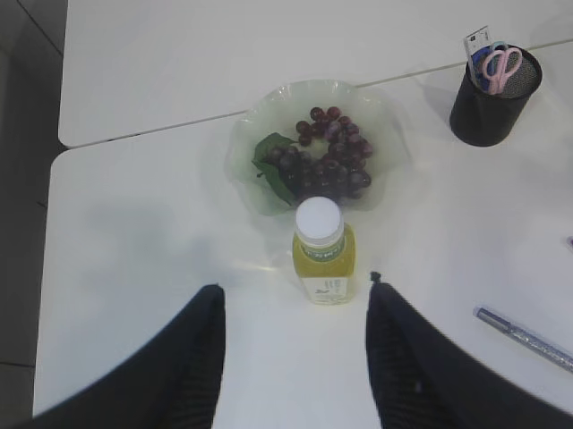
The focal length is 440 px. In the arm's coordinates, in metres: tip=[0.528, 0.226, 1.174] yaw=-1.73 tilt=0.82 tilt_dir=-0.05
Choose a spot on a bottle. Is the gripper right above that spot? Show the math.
Bottle: pixel (323, 243)
Spot straight below the gripper: (331, 389)
Gap right in the picture ≈ 0.001 m
Gap up in the picture ≈ 0.101 m
Picture right, in the arm's axes = (cos(yaw), sin(yaw)) = (cos(-1.73), sin(-1.73)) = (-0.159, -0.987)
Picture up, in the arm's axes = (-sin(yaw), cos(yaw)) = (0.987, -0.159)
Move = gap right × picture right + gap up × picture up = 0.001 × (-0.159, -0.987) + 0.101 × (0.987, -0.159) = (0.100, -0.017) m
Target = tip + move = (0.528, 0.226) + (0.100, -0.017) = (0.628, 0.209) m
Distance to move = √(0.100² + (-0.017)²) = 0.101 m
Lined up (within 0.02 m)? 0.101 ≥ 0.02, so no
